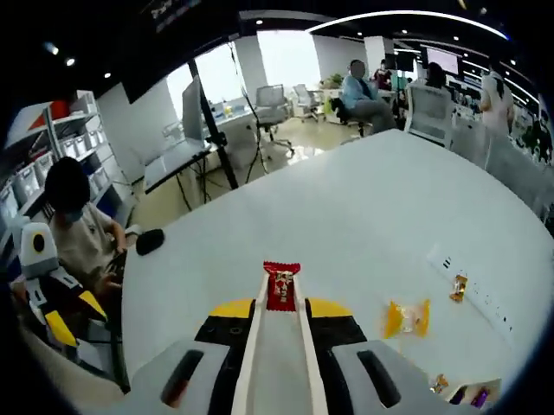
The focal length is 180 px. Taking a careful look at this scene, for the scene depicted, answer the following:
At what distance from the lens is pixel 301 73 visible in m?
3.740

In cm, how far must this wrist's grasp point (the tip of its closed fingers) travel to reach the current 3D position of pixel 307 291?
13.7

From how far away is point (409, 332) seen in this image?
0.160m

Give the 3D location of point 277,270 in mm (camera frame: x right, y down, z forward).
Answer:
(-3, 47, 146)

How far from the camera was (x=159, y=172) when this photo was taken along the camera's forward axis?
0.514 metres

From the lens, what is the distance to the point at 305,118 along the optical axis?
3.910 metres

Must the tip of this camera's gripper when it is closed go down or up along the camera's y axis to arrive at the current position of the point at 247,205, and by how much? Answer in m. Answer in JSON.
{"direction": "up", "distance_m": 0.076}

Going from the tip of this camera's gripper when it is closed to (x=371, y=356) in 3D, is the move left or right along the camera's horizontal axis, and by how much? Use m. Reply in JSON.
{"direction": "right", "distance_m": 0.022}

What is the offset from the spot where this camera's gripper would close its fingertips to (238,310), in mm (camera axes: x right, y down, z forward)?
(-33, -6, -45)

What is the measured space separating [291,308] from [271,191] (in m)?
0.359

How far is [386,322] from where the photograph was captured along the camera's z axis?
182mm

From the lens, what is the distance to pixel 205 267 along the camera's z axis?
0.316 meters

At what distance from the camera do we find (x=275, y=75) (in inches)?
141.20

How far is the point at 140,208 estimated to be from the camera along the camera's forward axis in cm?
229.9

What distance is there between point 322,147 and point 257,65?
2.939 m

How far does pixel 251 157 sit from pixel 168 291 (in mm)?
2355

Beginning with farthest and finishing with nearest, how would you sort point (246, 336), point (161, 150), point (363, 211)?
point (161, 150)
point (363, 211)
point (246, 336)

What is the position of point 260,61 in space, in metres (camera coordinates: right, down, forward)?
(-0.471, -3.665, 3.262)

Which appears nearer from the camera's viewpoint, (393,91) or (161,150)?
(393,91)

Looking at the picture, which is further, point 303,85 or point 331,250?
point 303,85

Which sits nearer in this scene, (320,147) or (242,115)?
(242,115)

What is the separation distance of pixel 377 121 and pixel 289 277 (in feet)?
7.162

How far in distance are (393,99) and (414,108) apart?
6.688ft

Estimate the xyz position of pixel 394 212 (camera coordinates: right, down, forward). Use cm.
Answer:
(23.5, -0.3, 32.7)

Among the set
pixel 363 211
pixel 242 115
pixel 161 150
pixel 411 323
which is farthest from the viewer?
pixel 161 150

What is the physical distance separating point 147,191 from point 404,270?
25.93 inches

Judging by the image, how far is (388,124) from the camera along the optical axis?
163.9 cm
